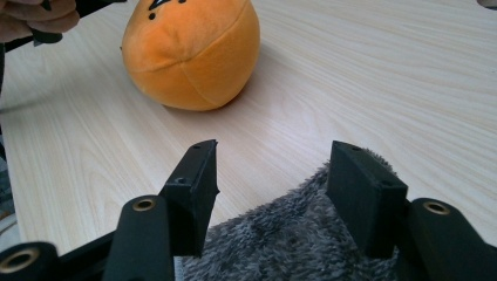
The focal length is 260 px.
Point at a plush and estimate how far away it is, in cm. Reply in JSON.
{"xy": [193, 52], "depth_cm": 18.9}
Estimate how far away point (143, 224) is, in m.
0.060
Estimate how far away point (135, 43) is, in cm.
19.7
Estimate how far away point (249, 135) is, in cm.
22.7
